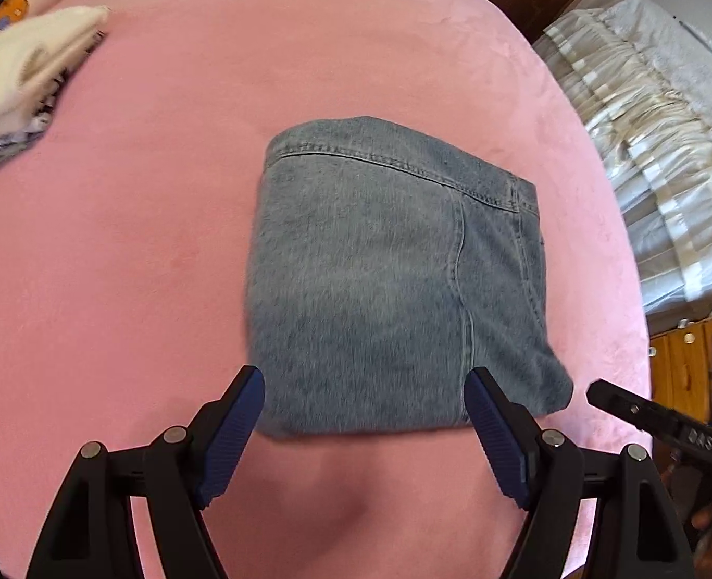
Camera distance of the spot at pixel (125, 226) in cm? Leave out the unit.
18.4
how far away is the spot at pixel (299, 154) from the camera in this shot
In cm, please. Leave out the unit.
21.1
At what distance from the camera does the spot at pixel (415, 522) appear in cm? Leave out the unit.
18.3
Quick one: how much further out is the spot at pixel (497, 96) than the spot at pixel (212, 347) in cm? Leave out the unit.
20.5
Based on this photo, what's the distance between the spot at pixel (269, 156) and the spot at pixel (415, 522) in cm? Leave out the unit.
28.6
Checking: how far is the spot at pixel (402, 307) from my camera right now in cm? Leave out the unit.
20.3
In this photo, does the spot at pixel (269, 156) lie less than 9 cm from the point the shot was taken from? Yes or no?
no
